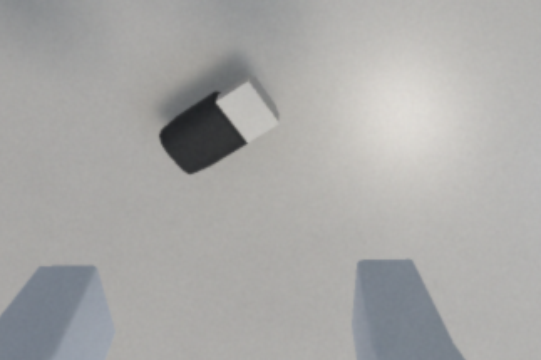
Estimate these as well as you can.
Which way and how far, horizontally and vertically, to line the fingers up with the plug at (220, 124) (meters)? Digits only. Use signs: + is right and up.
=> -0.008, 0.004
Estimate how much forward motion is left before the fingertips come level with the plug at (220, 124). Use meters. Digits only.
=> 0.059
